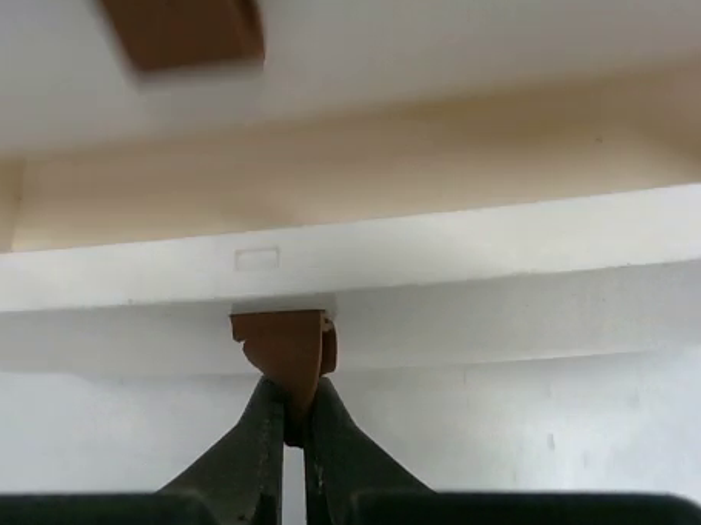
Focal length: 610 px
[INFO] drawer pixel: (495, 270)
